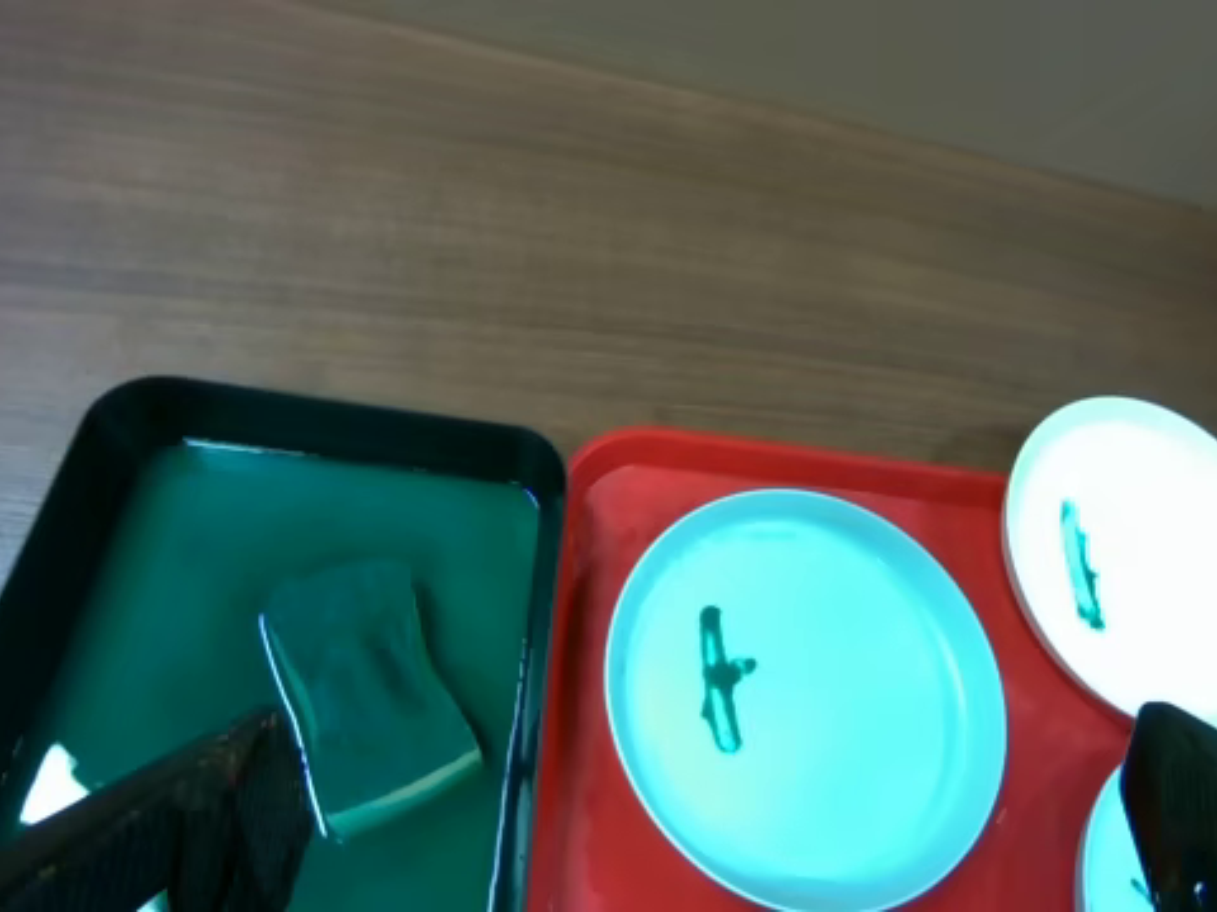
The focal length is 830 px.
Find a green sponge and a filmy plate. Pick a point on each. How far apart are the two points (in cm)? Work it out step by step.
Green sponge: pixel (386, 735), depth ≈ 29.9 cm
Filmy plate: pixel (807, 718), depth ≈ 36.5 cm
Gap in the image plane ≈ 16.1 cm
Depth gap = 36.5 - 29.9 = 6.6 cm
Distance = √(gap in the image plane² + depth gap²) = √(16.1² + 6.6²) = 17.4 cm
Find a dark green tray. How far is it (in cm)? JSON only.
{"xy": [226, 490], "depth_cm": 34.3}
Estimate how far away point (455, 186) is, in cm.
46.7
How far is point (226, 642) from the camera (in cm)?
31.4
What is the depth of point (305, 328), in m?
0.40
